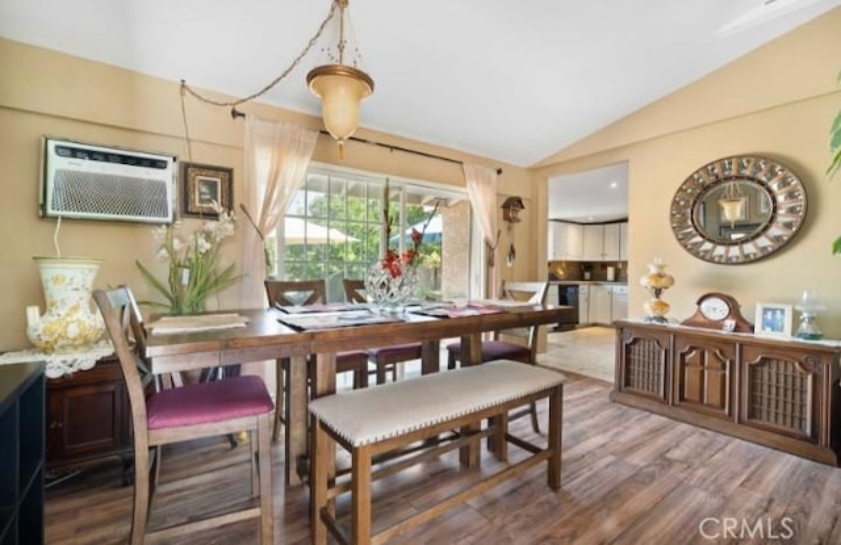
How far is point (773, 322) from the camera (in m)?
2.652
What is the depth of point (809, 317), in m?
2.553
